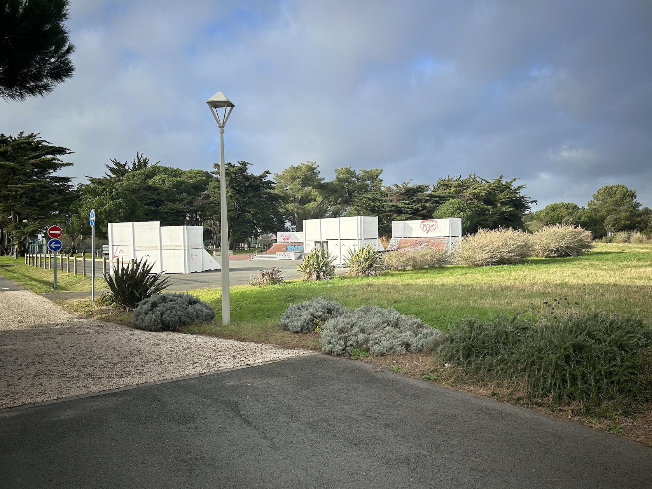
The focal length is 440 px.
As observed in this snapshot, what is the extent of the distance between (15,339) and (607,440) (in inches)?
346

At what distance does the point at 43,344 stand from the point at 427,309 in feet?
22.6

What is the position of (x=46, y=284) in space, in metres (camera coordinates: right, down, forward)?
(-12.21, 1.76, 19.18)

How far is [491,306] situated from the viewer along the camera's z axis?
866 cm

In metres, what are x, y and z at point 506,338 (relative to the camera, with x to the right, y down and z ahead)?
(2.09, 1.09, 5.08)

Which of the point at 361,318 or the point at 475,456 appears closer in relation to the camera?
the point at 475,456

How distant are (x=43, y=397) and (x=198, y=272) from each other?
19.3 m

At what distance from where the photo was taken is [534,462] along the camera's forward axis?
3.03 metres

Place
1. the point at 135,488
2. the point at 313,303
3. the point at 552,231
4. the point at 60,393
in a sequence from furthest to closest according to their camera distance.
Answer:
the point at 552,231 > the point at 313,303 > the point at 60,393 > the point at 135,488

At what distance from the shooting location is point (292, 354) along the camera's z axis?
616 centimetres

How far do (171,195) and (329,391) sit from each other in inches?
2223

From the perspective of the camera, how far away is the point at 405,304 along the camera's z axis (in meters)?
9.53

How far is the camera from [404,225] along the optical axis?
29090 mm

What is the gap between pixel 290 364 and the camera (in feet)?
18.6

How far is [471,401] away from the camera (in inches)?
167

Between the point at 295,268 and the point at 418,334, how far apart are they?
1968cm

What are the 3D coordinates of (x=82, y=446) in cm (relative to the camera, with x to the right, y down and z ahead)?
(-185, 154, 333)

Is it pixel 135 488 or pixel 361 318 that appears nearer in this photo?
pixel 135 488

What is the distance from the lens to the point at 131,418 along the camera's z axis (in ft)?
12.8

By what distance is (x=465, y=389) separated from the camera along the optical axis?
15.1 feet

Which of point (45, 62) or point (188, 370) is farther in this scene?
point (45, 62)

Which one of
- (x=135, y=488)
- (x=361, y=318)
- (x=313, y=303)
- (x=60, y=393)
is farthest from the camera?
(x=313, y=303)

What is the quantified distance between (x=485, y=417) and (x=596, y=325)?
1756 millimetres
